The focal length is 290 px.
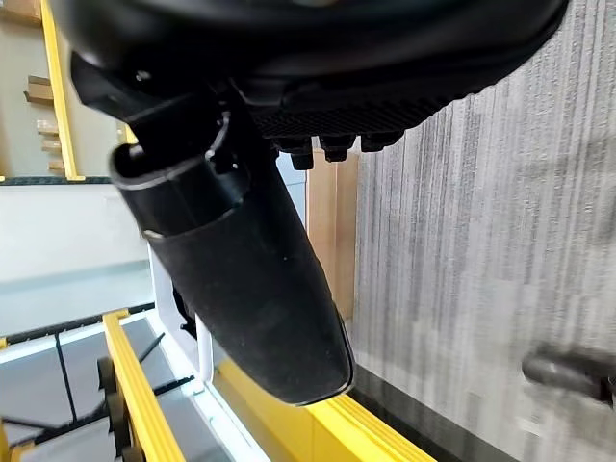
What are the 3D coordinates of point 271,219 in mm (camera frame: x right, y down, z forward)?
(-8, -5, 65)

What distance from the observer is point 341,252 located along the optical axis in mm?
847

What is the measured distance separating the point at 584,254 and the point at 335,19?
0.67 meters

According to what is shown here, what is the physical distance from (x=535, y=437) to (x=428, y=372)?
239mm

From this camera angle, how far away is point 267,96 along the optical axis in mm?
54

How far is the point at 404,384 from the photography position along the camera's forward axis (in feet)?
2.73

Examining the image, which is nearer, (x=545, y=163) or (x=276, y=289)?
(x=276, y=289)

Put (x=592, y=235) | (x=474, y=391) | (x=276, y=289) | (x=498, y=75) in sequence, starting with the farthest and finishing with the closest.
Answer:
1. (x=474, y=391)
2. (x=592, y=235)
3. (x=276, y=289)
4. (x=498, y=75)

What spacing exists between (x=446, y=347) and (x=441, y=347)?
13 mm

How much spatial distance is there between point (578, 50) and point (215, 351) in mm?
853

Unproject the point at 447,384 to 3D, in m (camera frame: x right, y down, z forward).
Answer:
(0.355, 0.363, 0.731)

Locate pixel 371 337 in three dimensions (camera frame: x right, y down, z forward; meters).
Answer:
(0.206, 0.307, 0.918)

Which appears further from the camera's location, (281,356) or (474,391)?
(474,391)

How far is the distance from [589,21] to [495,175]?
0.906 ft

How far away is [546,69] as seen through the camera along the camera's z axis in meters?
0.52

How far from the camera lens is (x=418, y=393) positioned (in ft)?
2.63

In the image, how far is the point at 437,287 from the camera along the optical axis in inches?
28.60

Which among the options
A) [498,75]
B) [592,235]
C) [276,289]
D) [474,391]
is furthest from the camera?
[474,391]

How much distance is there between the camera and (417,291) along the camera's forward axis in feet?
2.53

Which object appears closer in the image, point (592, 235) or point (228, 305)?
point (228, 305)

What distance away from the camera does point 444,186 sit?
687 mm

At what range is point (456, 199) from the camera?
2.184 ft

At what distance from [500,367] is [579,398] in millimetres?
134
